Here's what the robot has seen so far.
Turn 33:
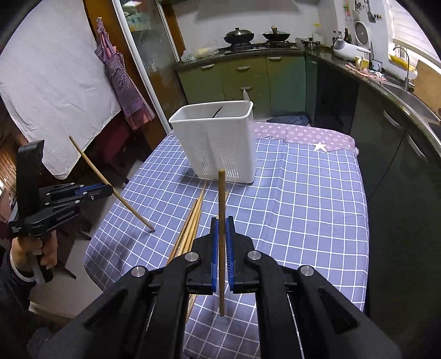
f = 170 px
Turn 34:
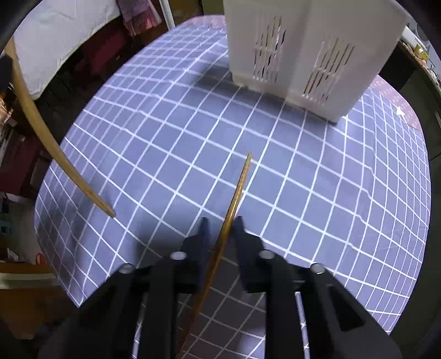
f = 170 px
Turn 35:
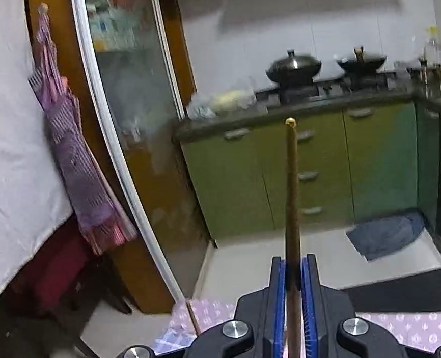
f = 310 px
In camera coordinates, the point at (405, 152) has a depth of 149 centimetres.
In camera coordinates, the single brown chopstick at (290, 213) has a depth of 11 centimetres.
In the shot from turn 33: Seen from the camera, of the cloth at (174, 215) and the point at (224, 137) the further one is the cloth at (174, 215).
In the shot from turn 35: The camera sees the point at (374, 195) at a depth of 164 centimetres.
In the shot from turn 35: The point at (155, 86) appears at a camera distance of 159 centimetres.
